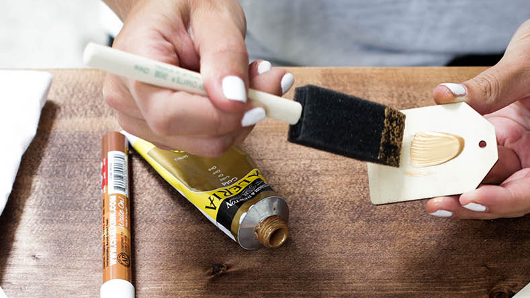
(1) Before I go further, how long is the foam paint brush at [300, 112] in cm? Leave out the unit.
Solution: 19.0
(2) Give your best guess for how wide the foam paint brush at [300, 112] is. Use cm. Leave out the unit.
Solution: 2.8
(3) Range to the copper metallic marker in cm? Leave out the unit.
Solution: 55.0
